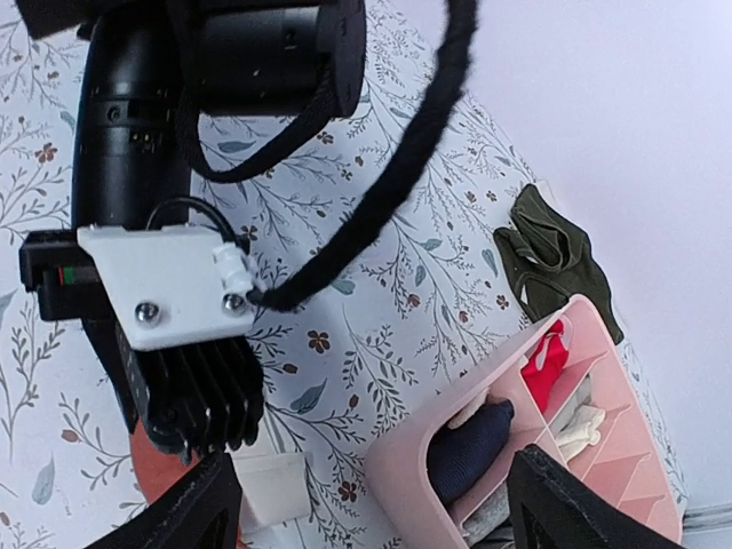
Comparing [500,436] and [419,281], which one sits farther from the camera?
[419,281]

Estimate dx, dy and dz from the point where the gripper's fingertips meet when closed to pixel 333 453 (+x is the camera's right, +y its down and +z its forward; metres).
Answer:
(-0.024, 0.066, 0.140)

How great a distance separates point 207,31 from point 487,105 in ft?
1.764

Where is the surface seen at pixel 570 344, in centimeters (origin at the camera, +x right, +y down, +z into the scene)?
(18.5, 6.7, 32.1)

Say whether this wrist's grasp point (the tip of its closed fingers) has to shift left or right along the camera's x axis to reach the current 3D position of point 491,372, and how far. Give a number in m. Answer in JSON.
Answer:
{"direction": "right", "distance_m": 0.071}

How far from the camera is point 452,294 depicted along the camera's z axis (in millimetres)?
344

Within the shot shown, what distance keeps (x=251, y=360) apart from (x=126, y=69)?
12.1 cm

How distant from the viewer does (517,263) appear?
39.9 centimetres

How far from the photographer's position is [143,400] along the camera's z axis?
0.078m

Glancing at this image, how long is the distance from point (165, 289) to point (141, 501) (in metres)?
0.160

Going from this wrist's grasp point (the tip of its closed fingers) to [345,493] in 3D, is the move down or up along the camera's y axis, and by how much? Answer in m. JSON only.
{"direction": "down", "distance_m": 0.091}

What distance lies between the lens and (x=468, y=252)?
38.0cm

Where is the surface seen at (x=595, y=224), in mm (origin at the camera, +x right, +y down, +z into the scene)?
(323, -67, 488)

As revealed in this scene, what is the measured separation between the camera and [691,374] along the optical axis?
416 millimetres

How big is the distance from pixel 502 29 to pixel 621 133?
9.28 inches

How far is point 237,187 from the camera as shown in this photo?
0.939ft

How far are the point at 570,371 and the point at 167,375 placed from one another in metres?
0.328

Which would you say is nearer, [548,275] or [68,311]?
[68,311]

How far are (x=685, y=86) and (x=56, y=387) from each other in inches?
26.07

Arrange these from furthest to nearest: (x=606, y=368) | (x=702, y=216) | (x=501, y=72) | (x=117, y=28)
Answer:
(x=501, y=72) > (x=702, y=216) > (x=606, y=368) > (x=117, y=28)

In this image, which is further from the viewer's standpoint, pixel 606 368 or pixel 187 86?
pixel 606 368

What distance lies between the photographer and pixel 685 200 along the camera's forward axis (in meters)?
0.378

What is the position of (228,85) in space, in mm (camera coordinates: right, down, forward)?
(-49, -66, 121)

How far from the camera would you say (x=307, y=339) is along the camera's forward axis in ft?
0.857

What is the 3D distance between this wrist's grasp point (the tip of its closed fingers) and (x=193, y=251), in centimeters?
8.2

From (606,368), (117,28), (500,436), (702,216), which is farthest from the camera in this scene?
(702,216)

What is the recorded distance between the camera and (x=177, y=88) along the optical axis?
131 mm
